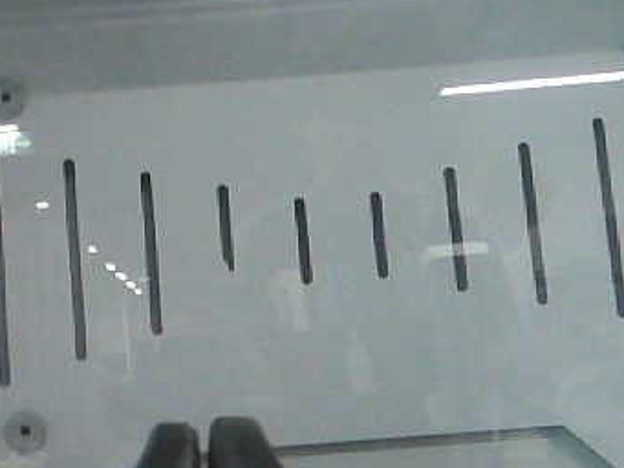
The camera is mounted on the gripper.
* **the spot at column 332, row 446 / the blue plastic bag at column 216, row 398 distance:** no blue plastic bag in this image
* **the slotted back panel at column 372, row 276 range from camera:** 39.6 in
